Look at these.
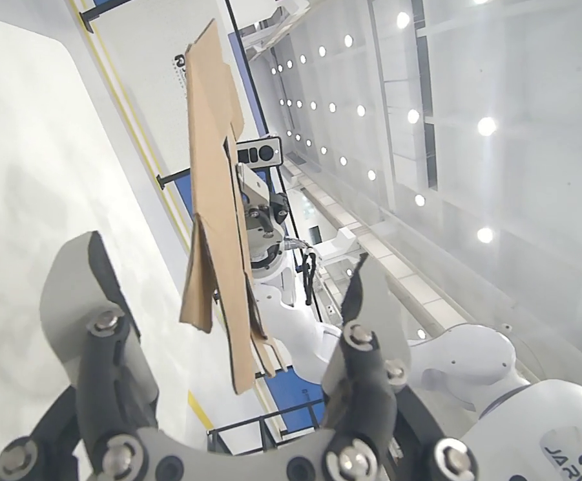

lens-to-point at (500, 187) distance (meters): 4.10
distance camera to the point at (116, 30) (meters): 2.29
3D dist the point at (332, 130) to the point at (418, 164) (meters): 2.28
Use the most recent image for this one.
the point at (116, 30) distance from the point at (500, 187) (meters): 4.42
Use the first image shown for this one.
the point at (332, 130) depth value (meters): 6.89
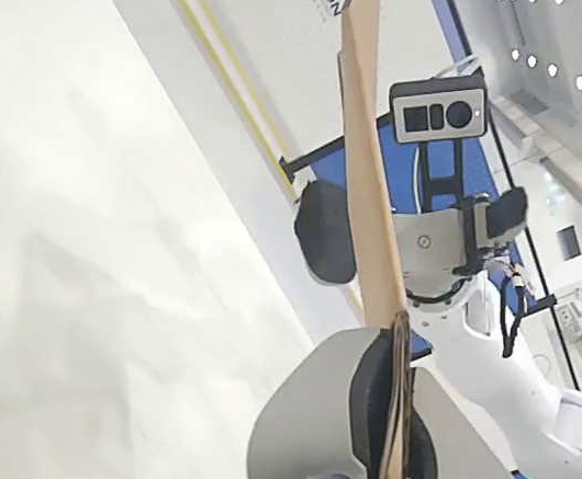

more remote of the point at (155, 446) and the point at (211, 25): point at (211, 25)
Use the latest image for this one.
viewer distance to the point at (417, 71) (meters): 2.84
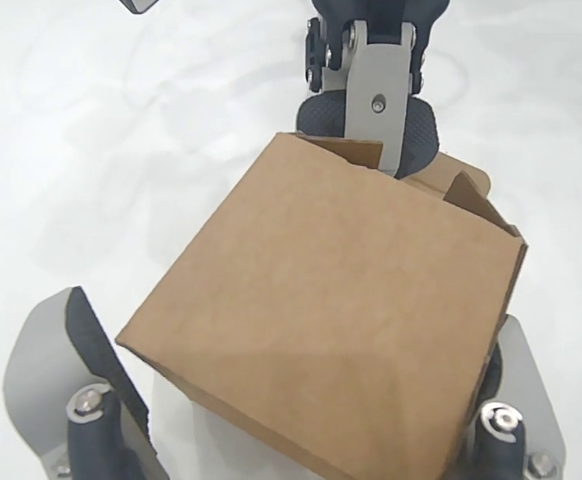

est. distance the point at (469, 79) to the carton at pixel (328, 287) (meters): 0.26
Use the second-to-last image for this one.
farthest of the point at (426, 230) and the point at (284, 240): point at (284, 240)
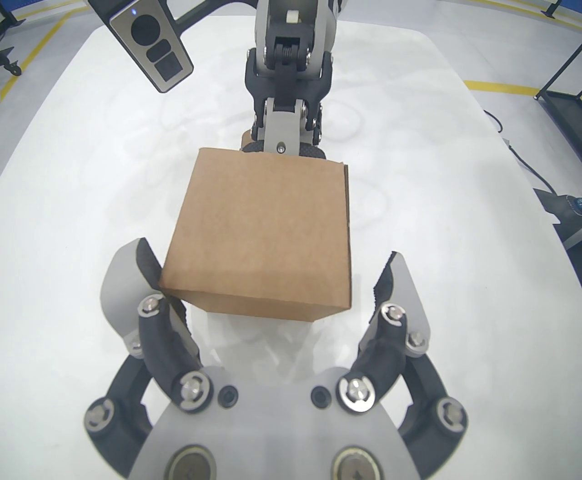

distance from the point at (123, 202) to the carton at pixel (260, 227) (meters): 0.17
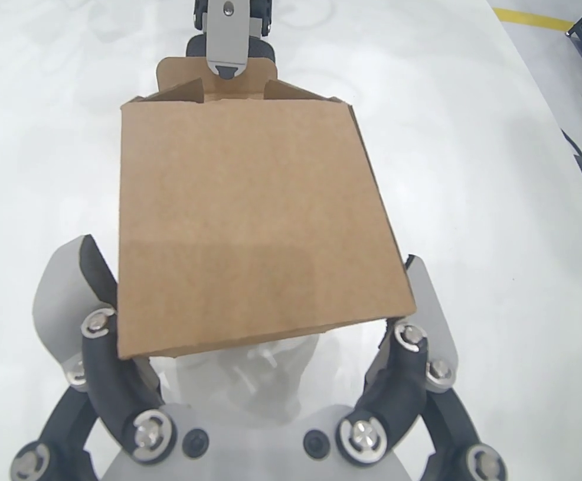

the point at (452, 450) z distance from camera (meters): 0.07
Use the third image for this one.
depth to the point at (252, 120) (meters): 0.25
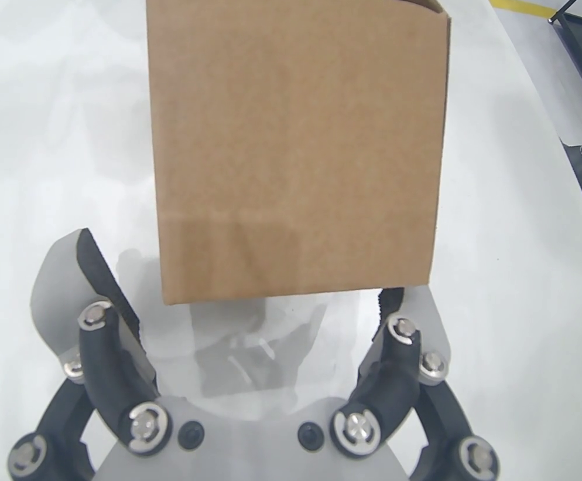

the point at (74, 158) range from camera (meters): 0.14
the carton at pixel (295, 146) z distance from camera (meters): 0.07
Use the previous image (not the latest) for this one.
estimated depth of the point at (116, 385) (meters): 0.06
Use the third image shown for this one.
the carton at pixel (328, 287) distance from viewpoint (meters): 0.09
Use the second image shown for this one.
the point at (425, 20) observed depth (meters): 2.75
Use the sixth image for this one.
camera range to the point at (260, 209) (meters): 0.07
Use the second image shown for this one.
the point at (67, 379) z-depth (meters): 0.31
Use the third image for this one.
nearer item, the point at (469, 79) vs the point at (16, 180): point at (16, 180)
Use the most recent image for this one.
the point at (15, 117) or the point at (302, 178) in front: point at (302, 178)
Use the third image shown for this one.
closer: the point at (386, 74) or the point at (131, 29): point at (386, 74)
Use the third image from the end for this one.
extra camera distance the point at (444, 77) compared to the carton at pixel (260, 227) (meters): 0.21
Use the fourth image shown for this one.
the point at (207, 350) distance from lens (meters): 0.15
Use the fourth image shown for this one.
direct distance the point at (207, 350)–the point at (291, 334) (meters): 0.06
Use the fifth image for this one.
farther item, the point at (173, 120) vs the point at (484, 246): point at (484, 246)
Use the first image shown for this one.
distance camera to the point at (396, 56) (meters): 4.96
